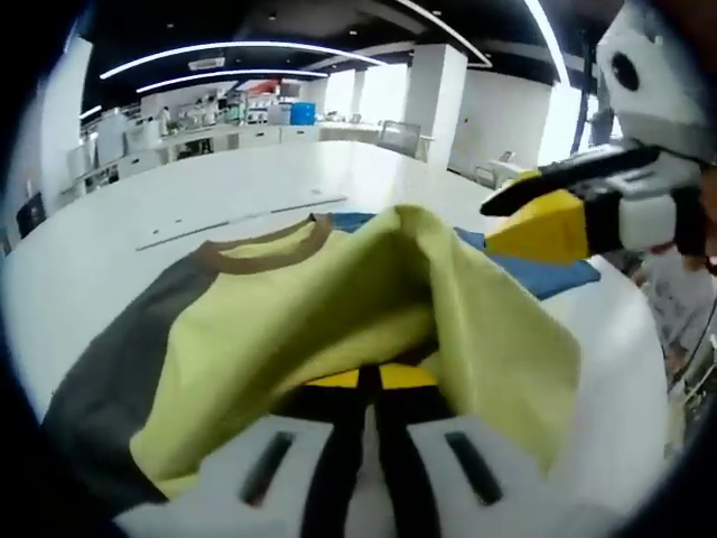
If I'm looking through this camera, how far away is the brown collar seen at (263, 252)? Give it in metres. Roughly 0.194 metres.
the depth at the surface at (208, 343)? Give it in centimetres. Its depth is about 11.1 centimetres.
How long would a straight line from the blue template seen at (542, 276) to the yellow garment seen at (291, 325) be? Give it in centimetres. I get 27.5 centimetres.
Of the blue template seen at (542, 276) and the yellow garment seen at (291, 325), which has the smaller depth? The nearer one is the yellow garment.
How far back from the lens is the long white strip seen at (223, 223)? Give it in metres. 0.235 metres.
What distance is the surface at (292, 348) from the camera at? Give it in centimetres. About 9.0 centimetres from the camera.
